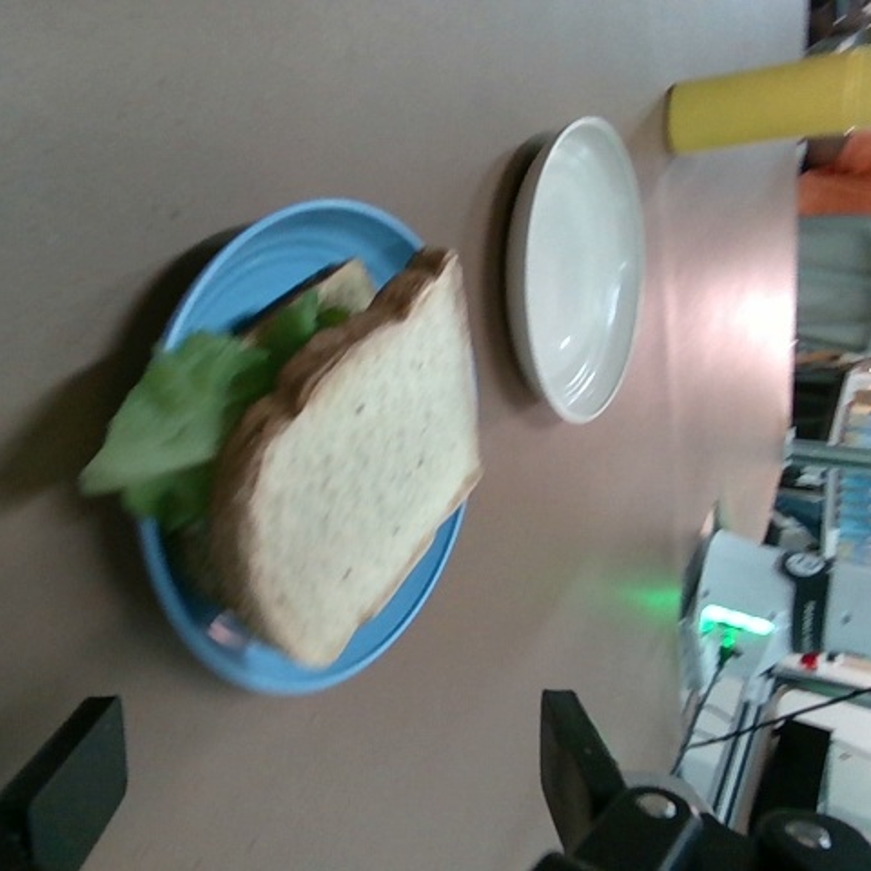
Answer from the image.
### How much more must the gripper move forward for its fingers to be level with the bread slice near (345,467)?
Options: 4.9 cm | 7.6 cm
7.6 cm

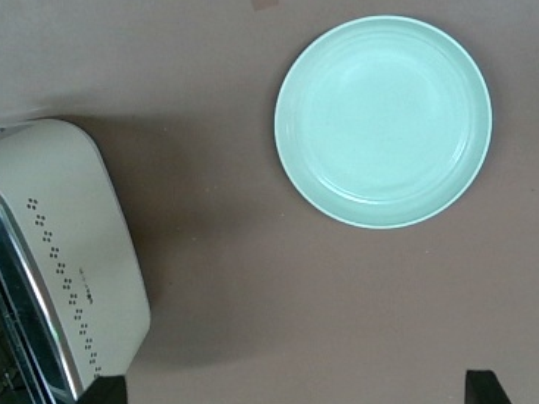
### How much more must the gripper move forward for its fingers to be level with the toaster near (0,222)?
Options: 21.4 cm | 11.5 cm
21.4 cm

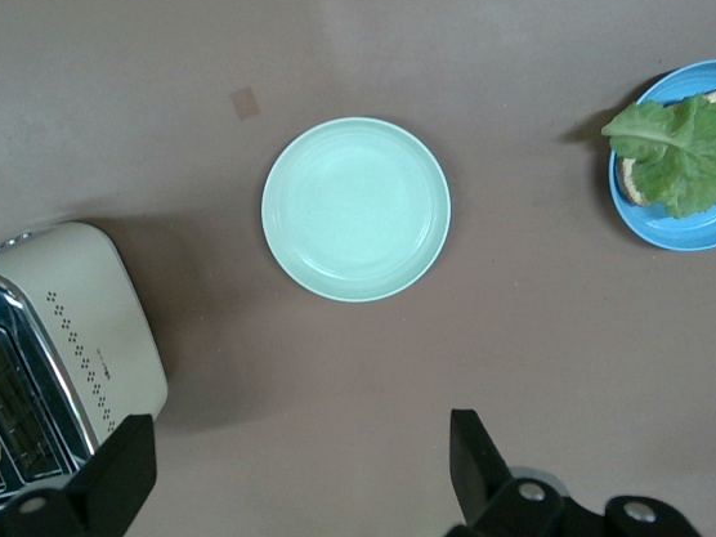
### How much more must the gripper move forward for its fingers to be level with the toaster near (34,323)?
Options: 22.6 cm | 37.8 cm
22.6 cm

